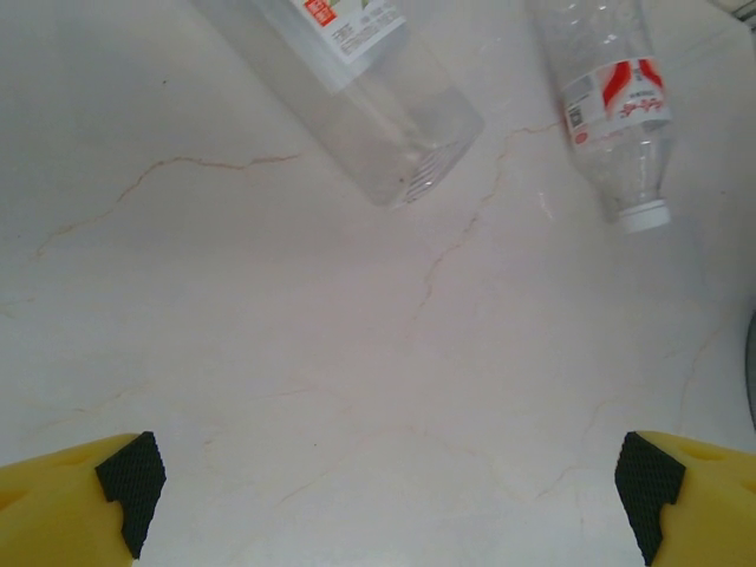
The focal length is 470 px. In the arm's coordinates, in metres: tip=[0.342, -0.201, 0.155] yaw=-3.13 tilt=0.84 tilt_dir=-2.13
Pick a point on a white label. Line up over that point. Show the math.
White label: at (623, 95)
Where the gripper would land: (229, 420)
Offset right in the image: about 0.238 m
Offset up in the image: about 0.210 m
Image right, in the arm's axes = (cos(yaw), sin(yaw)) = (cos(-3.13), sin(-3.13)) = (-1.000, -0.012)
Image up, in the arm's axes = (-sin(yaw), cos(yaw)) = (0.012, -1.000)
Move = offset right * image right + offset up * image up = 0.238 * (-1.000, -0.012) + 0.210 * (0.012, -1.000) = (-0.235, -0.213) m
Target = tip + move = (0.342, -0.201) + (-0.235, -0.213) = (0.107, -0.414) m
Distance to move = sqrt((-0.235)^2 + (-0.213)^2) = 0.317 m
Already lined up (within 0.02 m)? 0.317 >= 0.02, so no
